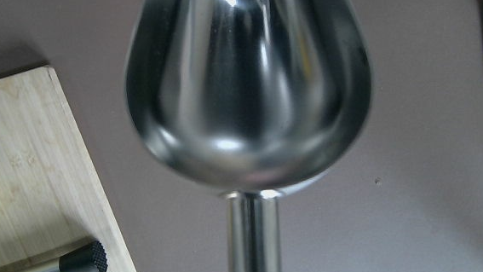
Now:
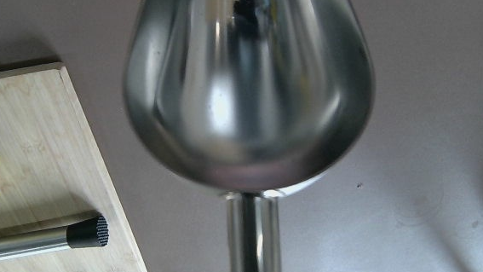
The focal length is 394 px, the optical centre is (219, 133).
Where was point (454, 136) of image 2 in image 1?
[462, 109]
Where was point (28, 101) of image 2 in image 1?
[17, 106]
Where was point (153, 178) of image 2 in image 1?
[153, 194]
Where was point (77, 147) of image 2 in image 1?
[69, 156]
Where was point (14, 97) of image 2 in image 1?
[4, 102]
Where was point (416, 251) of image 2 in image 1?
[464, 265]
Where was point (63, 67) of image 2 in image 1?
[52, 68]
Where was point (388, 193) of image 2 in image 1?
[412, 188]
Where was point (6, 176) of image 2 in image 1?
out of view
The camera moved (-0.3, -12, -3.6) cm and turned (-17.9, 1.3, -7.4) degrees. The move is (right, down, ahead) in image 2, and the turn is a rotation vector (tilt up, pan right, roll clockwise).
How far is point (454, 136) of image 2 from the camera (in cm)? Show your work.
In image 1: (462, 109)
Lens distortion: small
Corrected for the turn = (462, 109) rotated by (17.9, -1.3, 7.4) degrees = (473, 14)
Parallax in y = 14 - 136 = -122 px
Pixels from centre = 14 - 133 = -119 px
Depth = (focal length · move down - pixels from centre · move ahead) / parallax = (394 · (-12) - (-119) · (-3.6)) / (-122) = (-4728 - 428.4) / (-122) = -5156.4 / (-122) = 42.3 cm
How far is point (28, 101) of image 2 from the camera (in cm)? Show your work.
In image 1: (17, 106)
Lens distortion: small
Corrected for the turn = (17, 106) rotated by (17.9, -1.3, 7.4) degrees = (2, -56)
Parallax in y = -56 - 101 = -157 px
Pixels from centre = -56 - 133 = -189 px
Depth = (focal length · move down - pixels from centre · move ahead) / parallax = (394 · (-12) - (-189) · (-3.6)) / (-157) = (-4728 - 680.4) / (-157) = -5408.4 / (-157) = 34.4 cm
